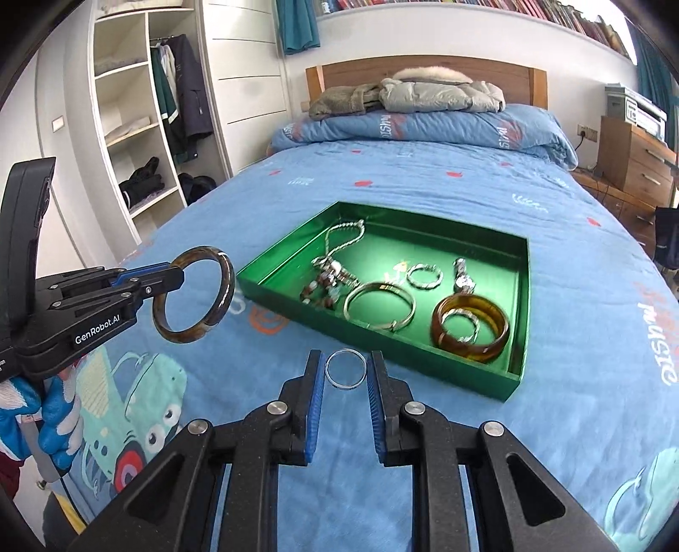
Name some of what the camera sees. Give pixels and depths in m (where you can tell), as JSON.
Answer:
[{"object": "bangle", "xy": [193, 294]}, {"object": "blue bedspread", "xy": [392, 495], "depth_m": 0.131}, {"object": "thin silver ring", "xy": [345, 368]}]

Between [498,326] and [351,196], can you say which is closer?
[498,326]

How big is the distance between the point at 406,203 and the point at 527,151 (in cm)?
93.0

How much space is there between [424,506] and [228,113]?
66.29 inches

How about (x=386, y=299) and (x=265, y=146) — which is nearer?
(x=386, y=299)

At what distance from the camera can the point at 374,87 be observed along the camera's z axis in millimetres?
1055

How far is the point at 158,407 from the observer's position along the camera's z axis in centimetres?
19.9

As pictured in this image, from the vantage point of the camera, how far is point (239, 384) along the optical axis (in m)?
0.216

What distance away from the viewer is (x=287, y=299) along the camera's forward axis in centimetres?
24.6

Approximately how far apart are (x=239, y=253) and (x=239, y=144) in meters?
1.307

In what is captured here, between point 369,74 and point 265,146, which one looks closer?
point 369,74

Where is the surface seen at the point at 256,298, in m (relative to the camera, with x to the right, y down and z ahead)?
(-0.101, 0.010, 0.285)

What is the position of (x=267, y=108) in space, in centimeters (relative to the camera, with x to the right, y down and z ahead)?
(-53.0, -123.1, 141.5)

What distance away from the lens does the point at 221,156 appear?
1.260 metres

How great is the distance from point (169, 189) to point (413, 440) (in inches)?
57.87

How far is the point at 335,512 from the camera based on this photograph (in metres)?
0.127

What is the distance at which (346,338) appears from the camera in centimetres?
22.7

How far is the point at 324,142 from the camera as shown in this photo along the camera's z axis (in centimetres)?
116.2
